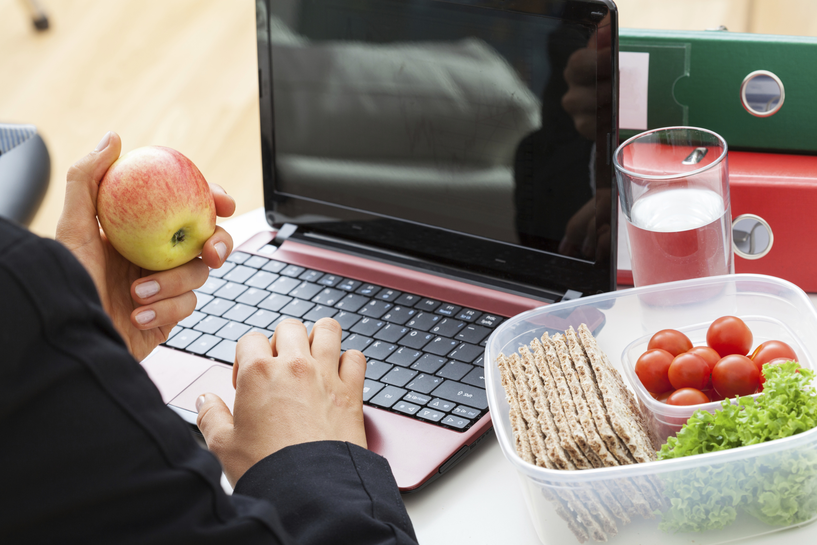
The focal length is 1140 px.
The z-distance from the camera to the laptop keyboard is 864 millimetres.
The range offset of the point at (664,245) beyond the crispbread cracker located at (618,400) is 106 millimetres.
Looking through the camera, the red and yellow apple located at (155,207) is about 751 millimetres away.
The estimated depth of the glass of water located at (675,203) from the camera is 787 millimetres.
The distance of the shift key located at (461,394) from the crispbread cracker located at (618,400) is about 124 millimetres.
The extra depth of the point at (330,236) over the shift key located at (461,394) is 217 millimetres.
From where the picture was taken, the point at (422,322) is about 855 millimetres away.
